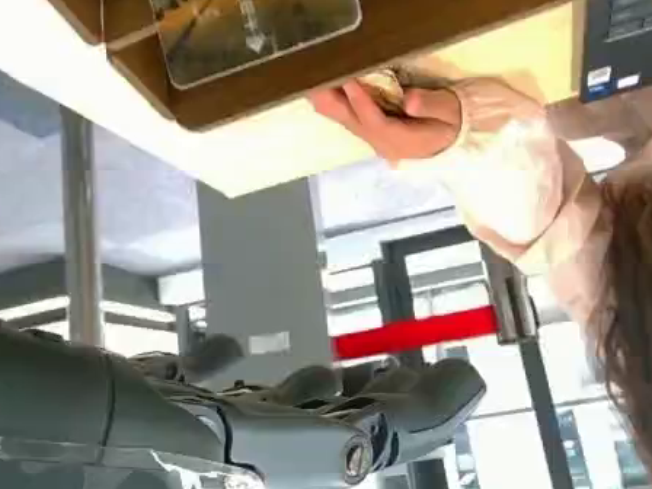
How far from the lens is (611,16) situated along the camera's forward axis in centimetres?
40.4

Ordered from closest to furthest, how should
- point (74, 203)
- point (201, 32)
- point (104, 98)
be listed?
point (201, 32)
point (104, 98)
point (74, 203)

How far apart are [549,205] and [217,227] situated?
2.062 ft

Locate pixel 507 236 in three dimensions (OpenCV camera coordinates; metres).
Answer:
(0.178, -0.008, 0.626)

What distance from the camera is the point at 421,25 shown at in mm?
165

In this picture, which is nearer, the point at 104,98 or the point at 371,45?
the point at 371,45

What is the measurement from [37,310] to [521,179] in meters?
3.10

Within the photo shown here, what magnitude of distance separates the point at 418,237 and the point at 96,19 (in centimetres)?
335.2

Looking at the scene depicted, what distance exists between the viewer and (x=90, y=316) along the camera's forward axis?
4.475 ft

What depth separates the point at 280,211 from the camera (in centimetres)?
108.2

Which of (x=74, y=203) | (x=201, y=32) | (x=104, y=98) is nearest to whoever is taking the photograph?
(x=201, y=32)

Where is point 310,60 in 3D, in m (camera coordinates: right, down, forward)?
(-0.004, -0.052, 0.177)

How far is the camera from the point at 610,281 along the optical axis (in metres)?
0.62

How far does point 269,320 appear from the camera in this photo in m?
1.02

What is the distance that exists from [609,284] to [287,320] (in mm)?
526

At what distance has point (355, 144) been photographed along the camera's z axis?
1.823 feet

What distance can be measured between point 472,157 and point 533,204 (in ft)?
0.38

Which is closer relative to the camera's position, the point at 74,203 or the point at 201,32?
the point at 201,32

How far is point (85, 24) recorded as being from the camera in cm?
16.8

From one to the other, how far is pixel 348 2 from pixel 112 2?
2.83 inches

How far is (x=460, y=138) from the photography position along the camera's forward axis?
1.579 feet

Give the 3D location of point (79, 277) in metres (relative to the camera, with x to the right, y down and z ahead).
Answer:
(-0.547, 0.072, 1.379)
